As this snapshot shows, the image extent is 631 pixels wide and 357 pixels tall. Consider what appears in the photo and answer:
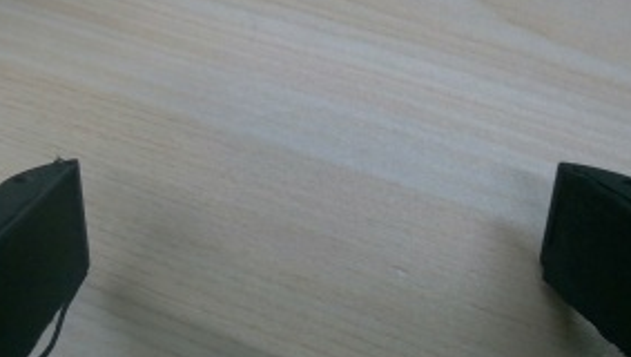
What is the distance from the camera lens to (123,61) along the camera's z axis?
124 millimetres

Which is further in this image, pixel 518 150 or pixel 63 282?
pixel 518 150

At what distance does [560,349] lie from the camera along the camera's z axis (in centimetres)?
9.9

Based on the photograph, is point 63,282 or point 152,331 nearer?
point 63,282

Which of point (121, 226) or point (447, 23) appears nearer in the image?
point (121, 226)

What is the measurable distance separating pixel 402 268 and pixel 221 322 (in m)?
0.04

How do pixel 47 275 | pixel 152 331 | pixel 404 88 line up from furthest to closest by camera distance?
pixel 404 88 > pixel 152 331 > pixel 47 275

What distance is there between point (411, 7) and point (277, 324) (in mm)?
88

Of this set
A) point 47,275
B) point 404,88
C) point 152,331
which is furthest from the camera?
point 404,88

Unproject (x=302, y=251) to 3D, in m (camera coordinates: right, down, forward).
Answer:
(-0.003, 0.015, 0.105)

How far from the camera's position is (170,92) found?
0.394 feet

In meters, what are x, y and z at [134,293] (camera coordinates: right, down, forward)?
(-0.038, 0.024, 0.101)

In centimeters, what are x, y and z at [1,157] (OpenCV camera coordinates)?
(-7.8, -0.5, 11.3)

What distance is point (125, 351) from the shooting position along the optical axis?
0.10m

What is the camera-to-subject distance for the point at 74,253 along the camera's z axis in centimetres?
7.6

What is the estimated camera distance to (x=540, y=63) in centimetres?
12.5

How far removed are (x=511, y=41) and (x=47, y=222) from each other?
0.377 feet

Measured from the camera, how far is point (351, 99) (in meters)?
0.12

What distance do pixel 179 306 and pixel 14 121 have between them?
0.07 m

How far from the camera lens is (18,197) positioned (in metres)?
0.07

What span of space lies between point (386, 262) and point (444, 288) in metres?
0.01

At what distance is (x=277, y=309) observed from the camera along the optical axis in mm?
101

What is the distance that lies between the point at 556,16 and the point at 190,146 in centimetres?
10.0
